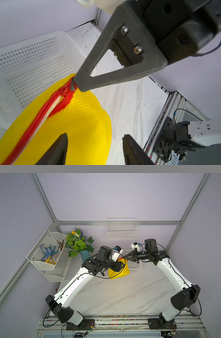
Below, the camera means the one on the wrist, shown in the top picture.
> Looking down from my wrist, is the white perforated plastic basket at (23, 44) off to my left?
yes
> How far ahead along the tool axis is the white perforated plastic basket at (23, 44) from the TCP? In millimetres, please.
344 millimetres
